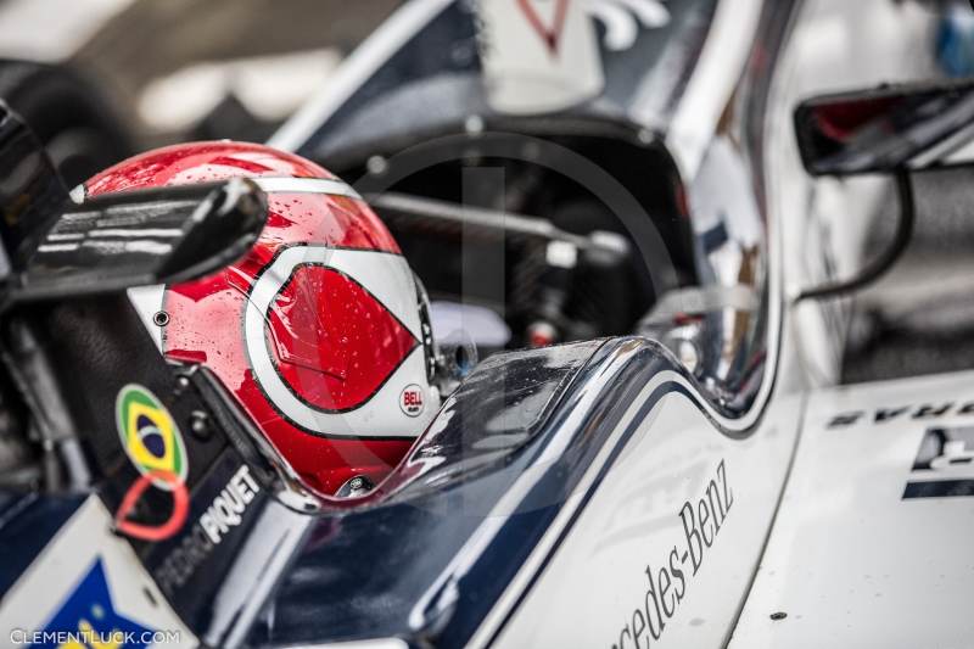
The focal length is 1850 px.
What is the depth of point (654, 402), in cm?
144.7
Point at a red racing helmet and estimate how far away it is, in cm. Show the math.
Location: (300, 314)
Endpoints: (183, 146), (397, 460)
Size in the image = √((397 - 183)² + (460 - 146)²) = 380 px
Real size ≈ 30.5 cm
Distance from the camera = focal length × real size / size in the image = 1850 × 30.5 / 380 = 148.5 cm
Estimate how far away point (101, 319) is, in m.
1.210
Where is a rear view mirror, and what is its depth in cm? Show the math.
Location: (141, 239)
Endpoints: (15, 273), (266, 207)
Size in the image = √((266 - 15)² + (273 - 207)²) = 260 px
Real size ≈ 16.1 cm
Distance from the camera = focal length × real size / size in the image = 1850 × 16.1 / 260 = 114.6 cm
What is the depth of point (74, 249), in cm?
116.4
